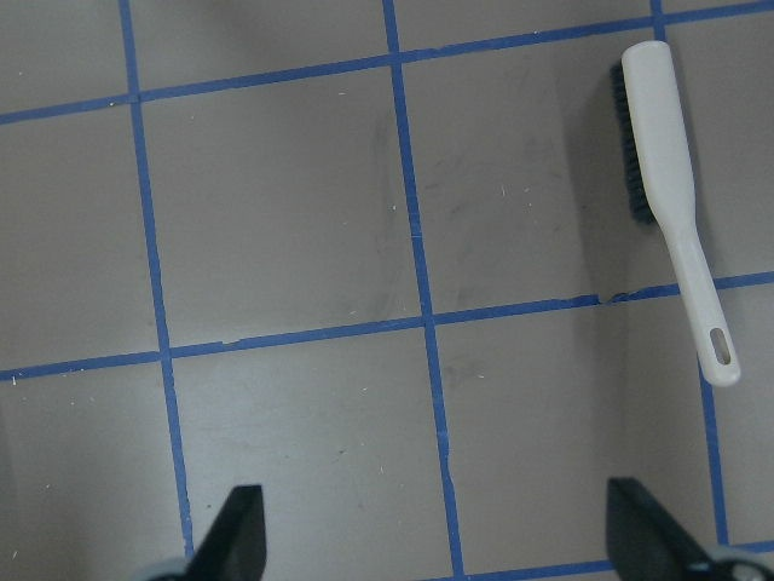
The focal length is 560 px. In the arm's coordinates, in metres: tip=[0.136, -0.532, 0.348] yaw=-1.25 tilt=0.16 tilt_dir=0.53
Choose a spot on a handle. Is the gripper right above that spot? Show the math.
Handle: at (716, 350)
Where the gripper would land: (420, 377)
Gap right in the picture ≈ 0.220 m
Gap up in the picture ≈ 0.025 m
Picture right, in the arm's axes = (cos(yaw), sin(yaw)) = (cos(-1.25), sin(-1.25)) = (0.315, -0.949)
Picture up, in the arm's axes = (-sin(yaw), cos(yaw)) = (0.949, 0.315)
Move = gap right · picture right + gap up · picture up = 0.220 · (0.315, -0.949) + 0.025 · (0.949, 0.315) = (0.093, -0.201) m
New position = tip + move = (0.136, -0.532) + (0.093, -0.201) = (0.229, -0.733) m
Distance to move = √(0.093² + (-0.201)²) = 0.221 m
Lined up (within 0.02 m)? 0.221 ≥ 0.02, so no
